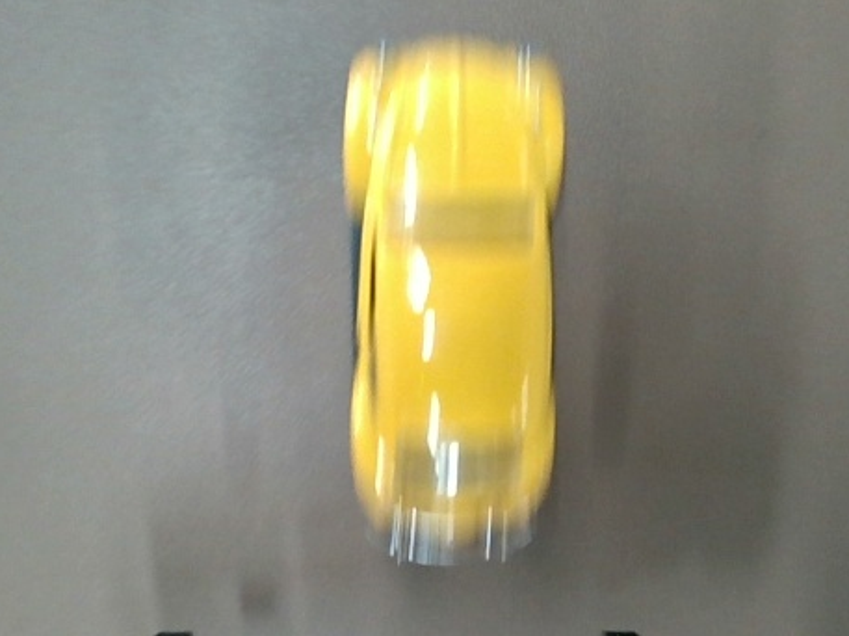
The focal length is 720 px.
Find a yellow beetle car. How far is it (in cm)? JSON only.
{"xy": [452, 125], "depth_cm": 13.0}
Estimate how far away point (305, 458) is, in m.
0.175
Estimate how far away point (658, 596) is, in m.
0.186
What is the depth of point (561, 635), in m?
0.186
